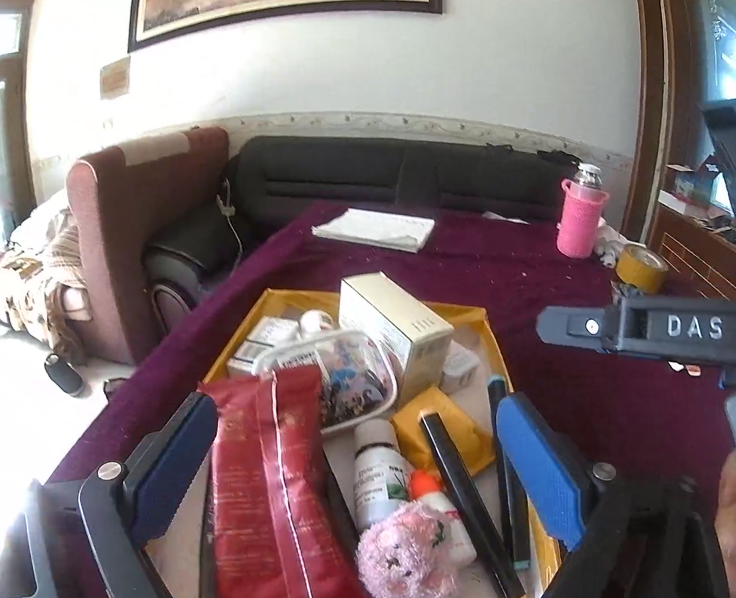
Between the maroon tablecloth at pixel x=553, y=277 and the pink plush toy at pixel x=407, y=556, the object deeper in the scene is the maroon tablecloth.
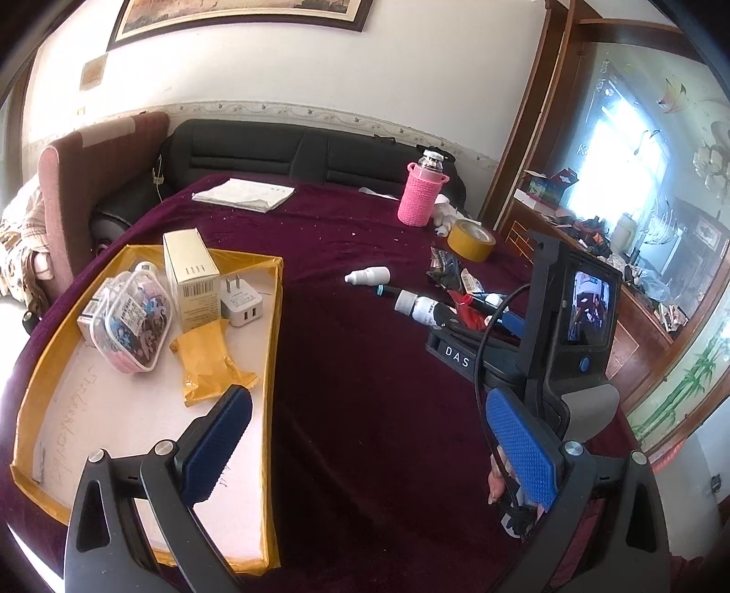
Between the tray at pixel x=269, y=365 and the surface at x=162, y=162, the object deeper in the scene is the surface at x=162, y=162.
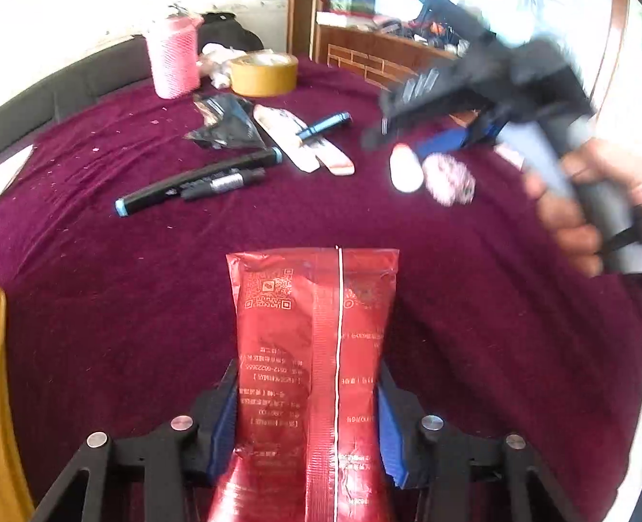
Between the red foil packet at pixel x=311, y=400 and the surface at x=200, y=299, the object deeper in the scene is the surface at x=200, y=299.
